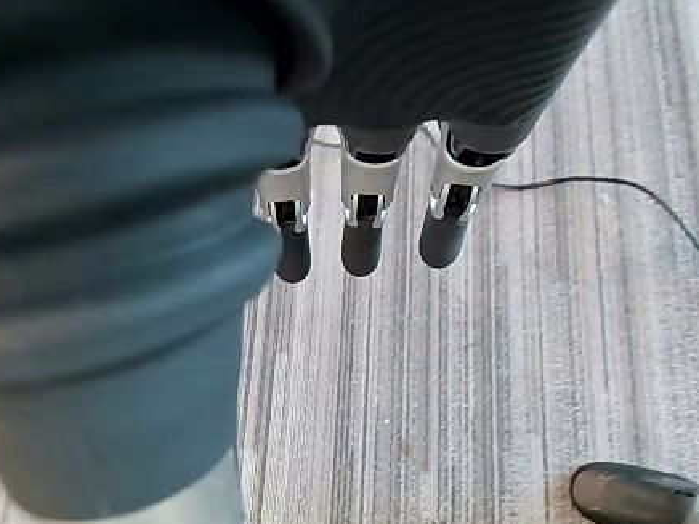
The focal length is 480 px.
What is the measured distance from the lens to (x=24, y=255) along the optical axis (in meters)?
0.04

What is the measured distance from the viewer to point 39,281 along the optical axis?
45 mm

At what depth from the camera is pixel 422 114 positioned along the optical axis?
0.09 meters

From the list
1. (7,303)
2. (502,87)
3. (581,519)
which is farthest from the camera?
(581,519)

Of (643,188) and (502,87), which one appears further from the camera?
(643,188)

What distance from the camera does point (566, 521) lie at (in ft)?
1.67

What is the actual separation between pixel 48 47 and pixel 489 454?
0.60 meters

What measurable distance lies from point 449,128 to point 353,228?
0.202 feet

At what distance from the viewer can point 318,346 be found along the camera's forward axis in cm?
67.5

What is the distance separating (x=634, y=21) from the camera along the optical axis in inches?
25.85

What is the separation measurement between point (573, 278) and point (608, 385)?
128mm

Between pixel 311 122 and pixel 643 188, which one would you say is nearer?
pixel 311 122

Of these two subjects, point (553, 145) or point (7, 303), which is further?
point (553, 145)

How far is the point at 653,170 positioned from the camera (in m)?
0.59

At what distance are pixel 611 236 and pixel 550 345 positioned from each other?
146 mm

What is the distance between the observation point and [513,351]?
0.58 m

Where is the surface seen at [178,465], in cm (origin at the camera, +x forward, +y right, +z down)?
(5.7, -2.1, 2.5)

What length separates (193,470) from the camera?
0.06m

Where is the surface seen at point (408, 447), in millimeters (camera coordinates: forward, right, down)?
(590, 74, 234)

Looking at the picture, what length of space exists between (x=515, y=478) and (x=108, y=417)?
0.58m

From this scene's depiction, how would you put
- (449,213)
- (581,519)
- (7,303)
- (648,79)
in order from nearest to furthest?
1. (7,303)
2. (449,213)
3. (581,519)
4. (648,79)

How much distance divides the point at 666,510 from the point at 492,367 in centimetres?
21.4

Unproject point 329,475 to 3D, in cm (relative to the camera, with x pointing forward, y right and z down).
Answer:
(61.4, -2.6, 28.3)
